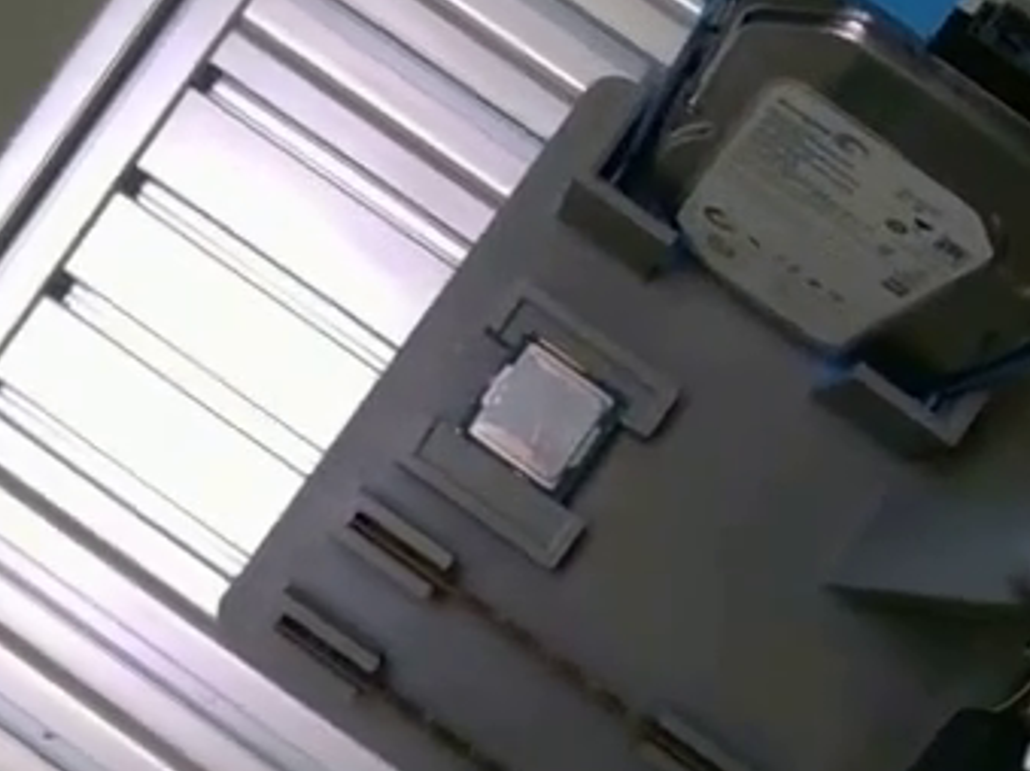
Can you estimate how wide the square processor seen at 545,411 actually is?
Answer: That'd be about 1.4 inches.
